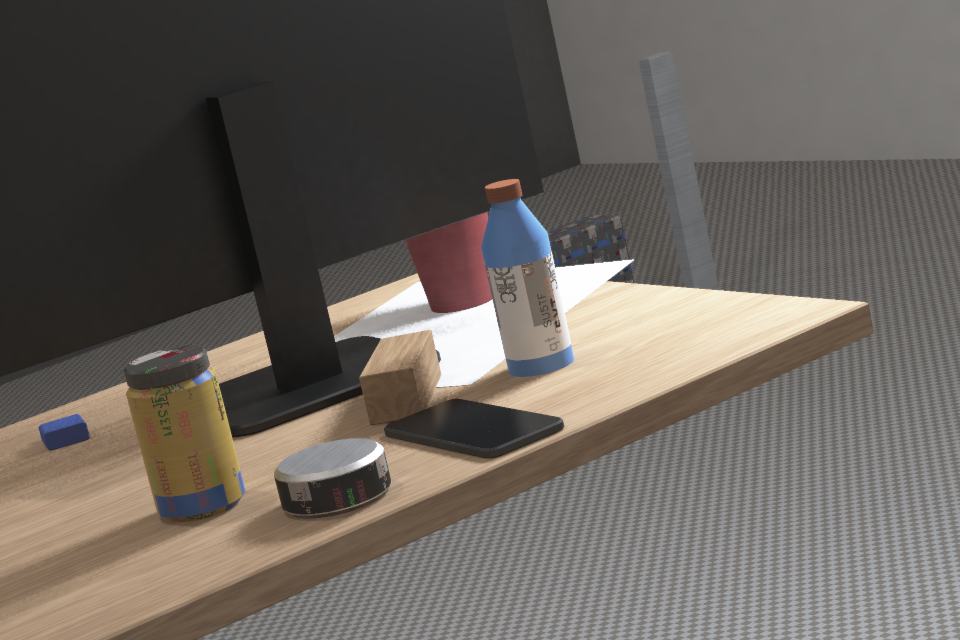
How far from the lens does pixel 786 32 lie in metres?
5.906

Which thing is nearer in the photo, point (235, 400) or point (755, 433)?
point (235, 400)

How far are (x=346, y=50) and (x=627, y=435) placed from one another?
48.7 cm

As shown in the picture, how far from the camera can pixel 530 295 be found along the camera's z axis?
6.386 feet

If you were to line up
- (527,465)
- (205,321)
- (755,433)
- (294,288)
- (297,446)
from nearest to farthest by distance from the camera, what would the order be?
(527,465) → (297,446) → (294,288) → (755,433) → (205,321)

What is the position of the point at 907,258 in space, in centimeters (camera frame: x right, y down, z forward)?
(89.0, -12.8, 478.3)

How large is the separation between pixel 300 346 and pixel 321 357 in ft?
0.078

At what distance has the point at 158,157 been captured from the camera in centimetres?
198.9

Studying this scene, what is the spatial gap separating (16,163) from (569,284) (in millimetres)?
593

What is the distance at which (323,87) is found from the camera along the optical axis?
206.8cm

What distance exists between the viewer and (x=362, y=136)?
2093mm

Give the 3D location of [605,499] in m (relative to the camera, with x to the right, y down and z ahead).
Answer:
(0.202, 0.289, 3.701)

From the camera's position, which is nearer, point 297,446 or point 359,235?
point 297,446

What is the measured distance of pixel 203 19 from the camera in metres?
2.000

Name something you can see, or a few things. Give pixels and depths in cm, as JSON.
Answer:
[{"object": "cup", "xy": [452, 265], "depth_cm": 223.6}, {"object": "bottle", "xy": [524, 285], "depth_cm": 194.4}]

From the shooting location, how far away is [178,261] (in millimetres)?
2008

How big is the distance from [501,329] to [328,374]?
0.611 ft

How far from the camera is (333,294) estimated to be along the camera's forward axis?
5.659 meters
